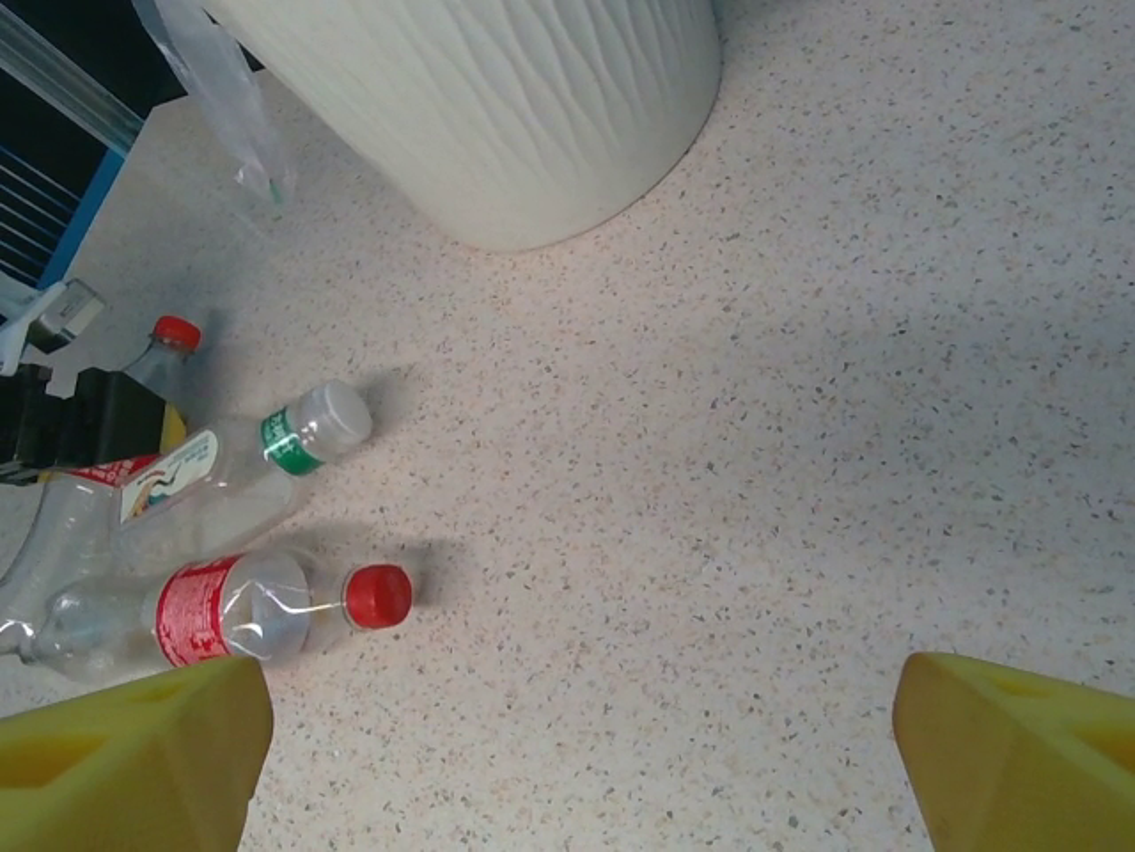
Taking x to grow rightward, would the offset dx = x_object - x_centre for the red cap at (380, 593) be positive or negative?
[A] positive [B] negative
B
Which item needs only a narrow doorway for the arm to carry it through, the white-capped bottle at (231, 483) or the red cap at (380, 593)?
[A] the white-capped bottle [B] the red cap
B
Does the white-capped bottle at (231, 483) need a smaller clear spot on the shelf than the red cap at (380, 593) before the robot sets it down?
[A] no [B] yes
A
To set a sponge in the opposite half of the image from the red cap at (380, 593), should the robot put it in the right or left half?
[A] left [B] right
B
